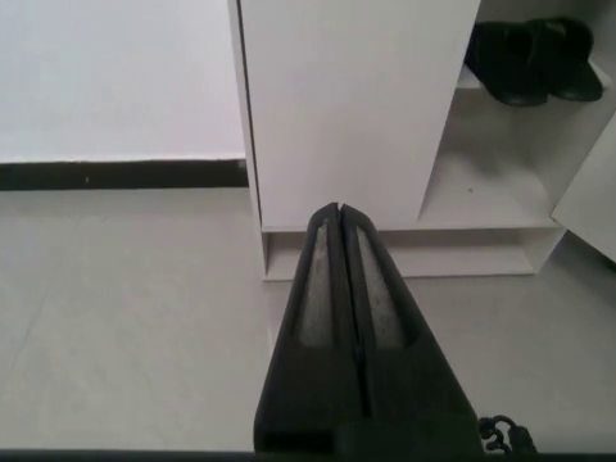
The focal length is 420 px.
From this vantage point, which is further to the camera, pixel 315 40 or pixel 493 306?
pixel 493 306

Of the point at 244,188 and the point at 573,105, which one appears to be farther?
the point at 244,188

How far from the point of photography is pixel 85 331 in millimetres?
584

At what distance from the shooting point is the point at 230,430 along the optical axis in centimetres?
50.1

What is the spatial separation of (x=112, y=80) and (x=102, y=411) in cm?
47.1

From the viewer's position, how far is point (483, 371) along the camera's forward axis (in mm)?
558

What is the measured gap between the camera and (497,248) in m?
0.666

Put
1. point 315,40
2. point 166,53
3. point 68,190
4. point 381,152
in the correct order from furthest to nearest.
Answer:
point 68,190
point 166,53
point 381,152
point 315,40

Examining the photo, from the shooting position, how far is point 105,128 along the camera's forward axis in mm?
694

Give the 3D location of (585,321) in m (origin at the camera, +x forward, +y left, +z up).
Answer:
(0.609, -0.400, -0.131)

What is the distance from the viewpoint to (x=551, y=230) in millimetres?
589

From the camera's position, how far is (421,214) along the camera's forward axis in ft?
1.864

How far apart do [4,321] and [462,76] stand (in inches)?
27.14

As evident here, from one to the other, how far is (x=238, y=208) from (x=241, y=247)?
8.7 cm

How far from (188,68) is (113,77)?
115mm

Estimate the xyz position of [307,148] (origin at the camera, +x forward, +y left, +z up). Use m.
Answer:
(0.467, 0.002, 0.091)

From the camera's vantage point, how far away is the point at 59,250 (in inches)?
26.53

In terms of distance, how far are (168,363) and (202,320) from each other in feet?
0.242

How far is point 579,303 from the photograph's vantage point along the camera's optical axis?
2.064 feet

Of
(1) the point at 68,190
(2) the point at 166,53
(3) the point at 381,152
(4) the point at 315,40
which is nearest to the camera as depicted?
(4) the point at 315,40

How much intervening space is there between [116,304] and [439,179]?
0.505 metres

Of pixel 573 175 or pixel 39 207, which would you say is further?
pixel 39 207

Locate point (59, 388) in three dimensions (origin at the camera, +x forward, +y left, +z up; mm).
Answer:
(532, 319, -201)
